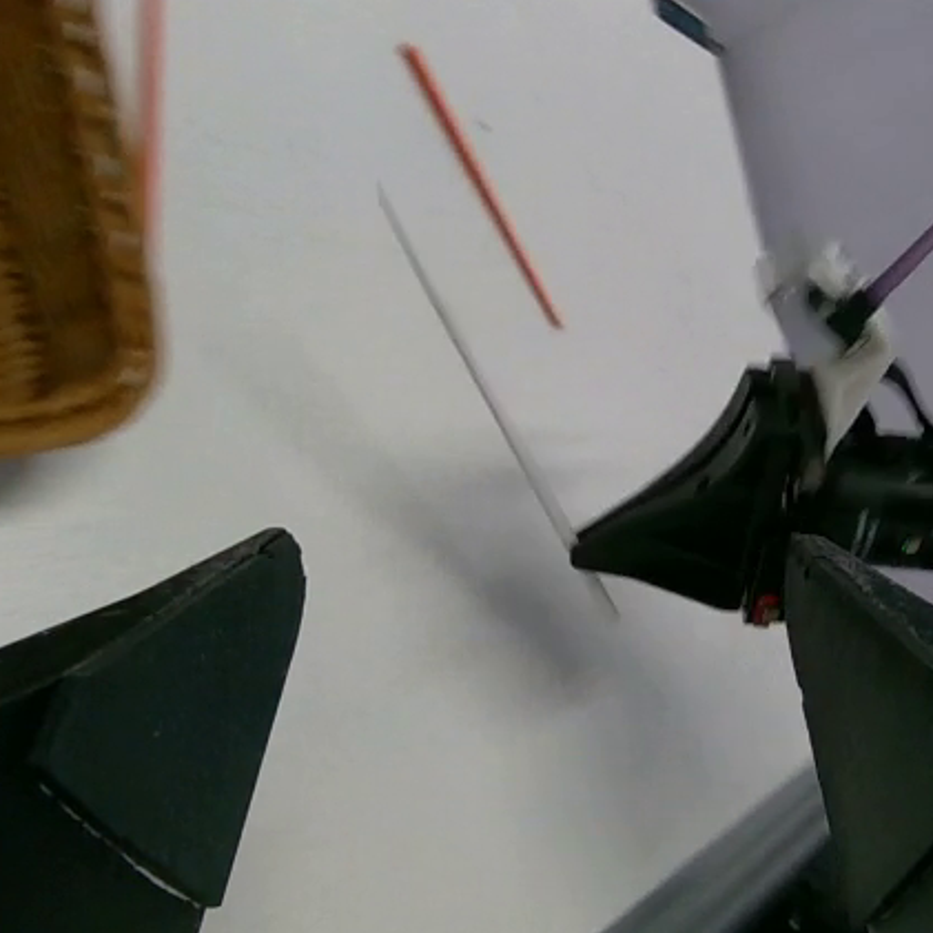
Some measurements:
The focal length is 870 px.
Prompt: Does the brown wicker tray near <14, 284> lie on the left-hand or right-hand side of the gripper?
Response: left

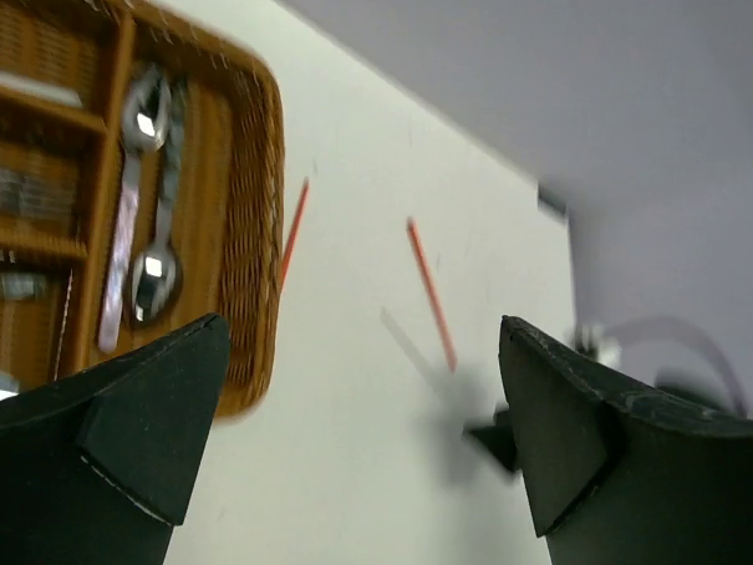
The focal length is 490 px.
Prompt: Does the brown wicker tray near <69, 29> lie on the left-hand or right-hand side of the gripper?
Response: left

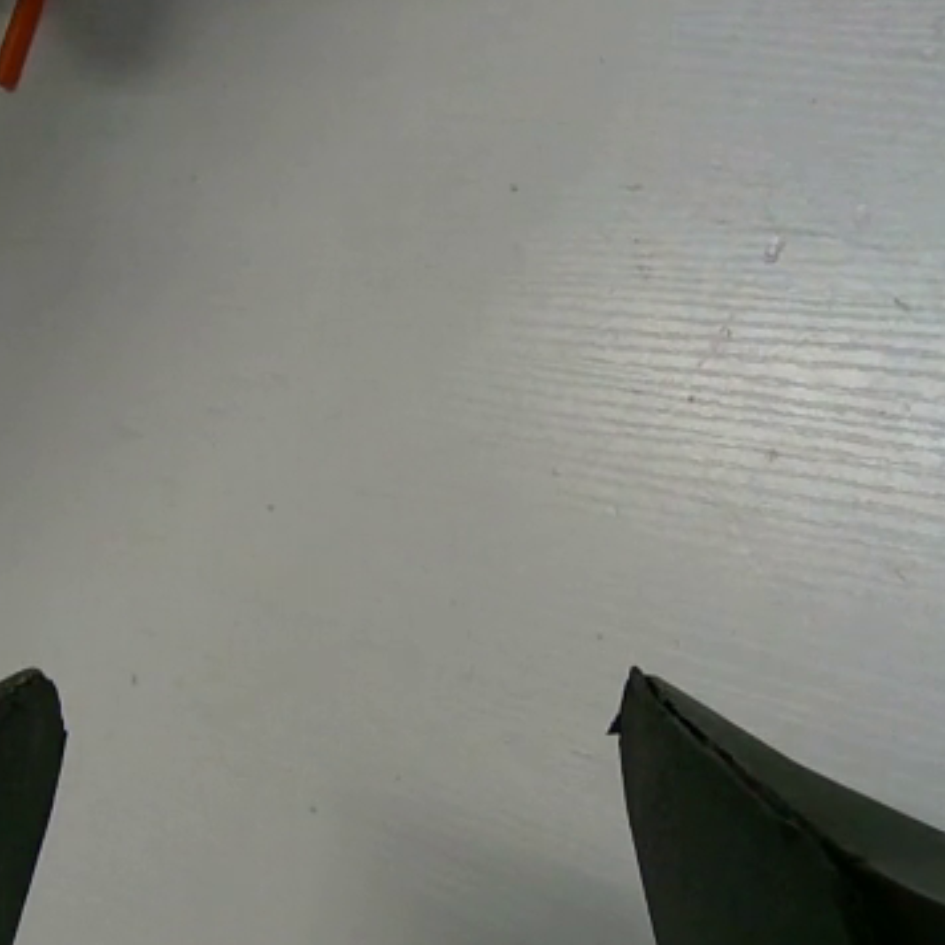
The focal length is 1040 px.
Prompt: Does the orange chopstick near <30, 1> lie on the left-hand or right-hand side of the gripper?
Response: left

